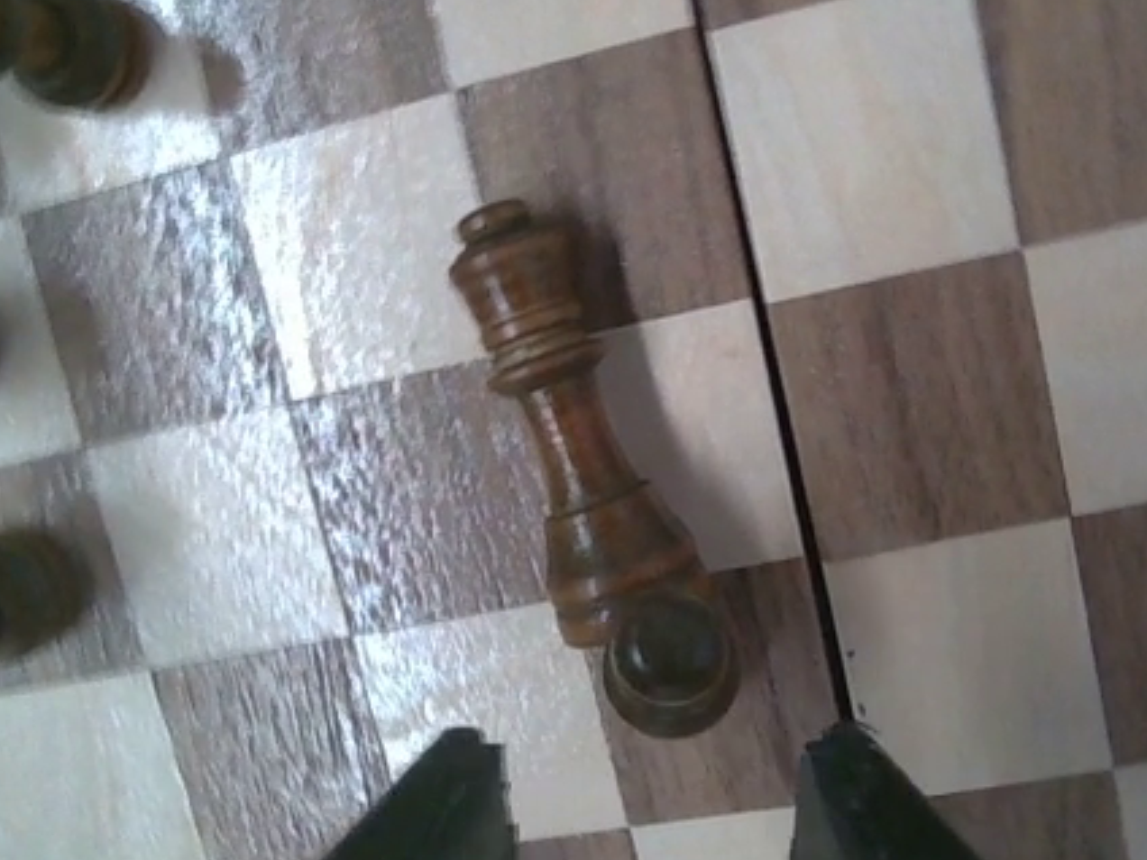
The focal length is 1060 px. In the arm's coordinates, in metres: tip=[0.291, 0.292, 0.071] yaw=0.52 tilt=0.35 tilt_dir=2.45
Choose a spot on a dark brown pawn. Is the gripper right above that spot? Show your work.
Dark brown pawn: pixel (628, 582)
Going straight down, the gripper lands at: (669, 718)
Gap right in the picture ≈ -0.005 m
Gap up in the picture ≈ 0.013 m
Picture right, in the arm's axes = (cos(yaw), sin(yaw)) = (cos(0.52), sin(0.52)) = (0.868, 0.497)
Picture up, in the arm's axes = (-sin(yaw), cos(yaw)) = (-0.497, 0.868)
Move = gap right × picture right + gap up × picture up = -0.005 × (0.868, 0.497) + 0.013 × (-0.497, 0.868) = (-0.011, 0.009) m
Target = tip + move = (0.291, 0.292) + (-0.011, 0.009) = (0.280, 0.301) m
Length of the move = √((-0.011)² + 0.009²) = 0.014 m
Lined up (within 0.02 m)? 0.014 < 0.02, so yes
